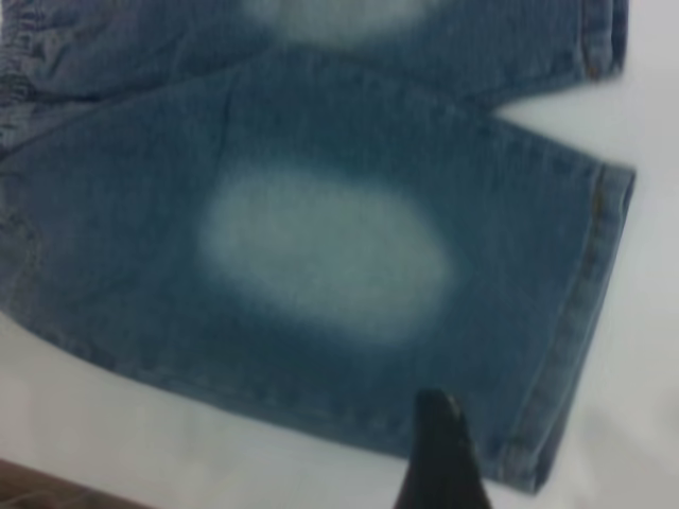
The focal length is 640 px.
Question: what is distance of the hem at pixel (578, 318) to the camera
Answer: 33.9 cm

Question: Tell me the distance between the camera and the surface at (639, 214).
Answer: 34.2 cm

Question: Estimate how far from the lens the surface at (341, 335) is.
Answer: 38.4 cm

